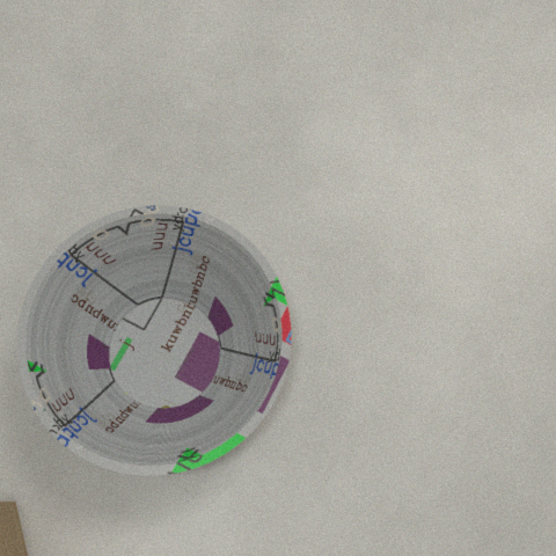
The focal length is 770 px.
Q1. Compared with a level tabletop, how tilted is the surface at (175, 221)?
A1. approximately 59°

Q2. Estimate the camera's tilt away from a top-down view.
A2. approximately 16°

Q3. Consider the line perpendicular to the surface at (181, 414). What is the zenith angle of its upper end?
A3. approximately 57°

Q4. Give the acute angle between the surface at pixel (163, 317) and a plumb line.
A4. approximately 90°

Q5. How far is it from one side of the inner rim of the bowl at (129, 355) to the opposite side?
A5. approximately 8.5cm

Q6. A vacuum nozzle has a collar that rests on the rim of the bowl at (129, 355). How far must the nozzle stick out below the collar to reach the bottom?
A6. approximately 3.4cm

